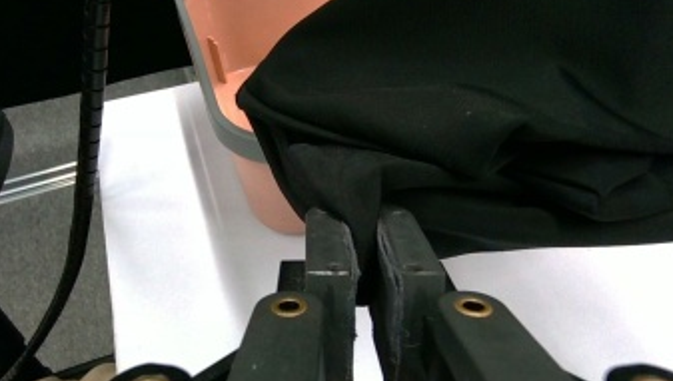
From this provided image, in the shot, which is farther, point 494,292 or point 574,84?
point 494,292

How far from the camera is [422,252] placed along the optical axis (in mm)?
83

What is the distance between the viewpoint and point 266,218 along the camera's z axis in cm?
25.9

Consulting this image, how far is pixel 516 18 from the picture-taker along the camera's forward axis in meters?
0.13

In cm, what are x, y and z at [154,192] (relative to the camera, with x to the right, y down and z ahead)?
(-12.4, 0.1, 29.0)

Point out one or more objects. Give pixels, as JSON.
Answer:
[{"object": "black cable", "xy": [84, 120]}]

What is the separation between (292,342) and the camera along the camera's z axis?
0.06 metres

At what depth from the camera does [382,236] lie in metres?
0.09

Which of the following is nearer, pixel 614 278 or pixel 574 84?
pixel 574 84

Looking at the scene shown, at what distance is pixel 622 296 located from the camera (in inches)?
9.44

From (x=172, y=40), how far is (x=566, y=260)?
47.23 inches

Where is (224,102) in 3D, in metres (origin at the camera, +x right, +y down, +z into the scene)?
(-0.087, -0.068, 0.337)

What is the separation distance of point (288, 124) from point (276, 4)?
24.7cm

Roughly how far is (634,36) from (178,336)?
226mm

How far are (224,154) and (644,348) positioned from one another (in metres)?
0.28

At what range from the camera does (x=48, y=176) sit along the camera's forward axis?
3.791 ft

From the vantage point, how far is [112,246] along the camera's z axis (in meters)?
0.26

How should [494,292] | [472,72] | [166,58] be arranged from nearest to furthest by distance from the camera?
1. [472,72]
2. [494,292]
3. [166,58]
